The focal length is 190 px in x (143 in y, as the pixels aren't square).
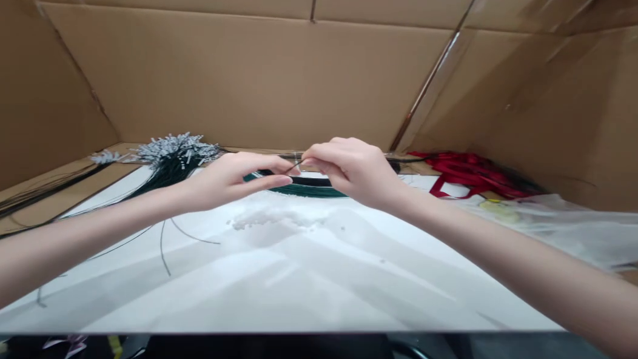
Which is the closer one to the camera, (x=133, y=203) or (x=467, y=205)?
(x=133, y=203)

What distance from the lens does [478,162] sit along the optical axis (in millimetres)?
707

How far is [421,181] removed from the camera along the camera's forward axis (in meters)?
0.584

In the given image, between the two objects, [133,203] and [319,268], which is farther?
[319,268]

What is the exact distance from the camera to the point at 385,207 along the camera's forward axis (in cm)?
19.8

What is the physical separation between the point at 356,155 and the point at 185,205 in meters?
0.168

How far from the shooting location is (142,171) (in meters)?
0.421

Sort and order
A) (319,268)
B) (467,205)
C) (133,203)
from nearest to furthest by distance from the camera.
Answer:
1. (133,203)
2. (319,268)
3. (467,205)

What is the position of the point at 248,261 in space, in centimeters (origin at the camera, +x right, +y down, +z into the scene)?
(-10.2, 15.6, 27.0)

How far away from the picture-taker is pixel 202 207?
16.5 centimetres

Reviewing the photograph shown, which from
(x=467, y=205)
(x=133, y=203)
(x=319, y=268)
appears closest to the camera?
(x=133, y=203)

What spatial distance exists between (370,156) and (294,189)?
298 mm

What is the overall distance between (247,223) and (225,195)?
0.621ft

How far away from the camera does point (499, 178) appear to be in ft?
2.050

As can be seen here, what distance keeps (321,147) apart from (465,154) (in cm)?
69.8

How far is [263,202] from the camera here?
0.391 meters

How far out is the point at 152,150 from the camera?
0.444 metres

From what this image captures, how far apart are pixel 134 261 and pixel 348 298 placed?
0.969 ft

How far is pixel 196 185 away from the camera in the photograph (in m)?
0.163

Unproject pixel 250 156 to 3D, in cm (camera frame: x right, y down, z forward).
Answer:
(-7.0, -3.2, 18.7)

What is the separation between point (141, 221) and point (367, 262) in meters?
0.304

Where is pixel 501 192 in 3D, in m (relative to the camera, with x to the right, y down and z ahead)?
(0.447, 0.041, 0.574)
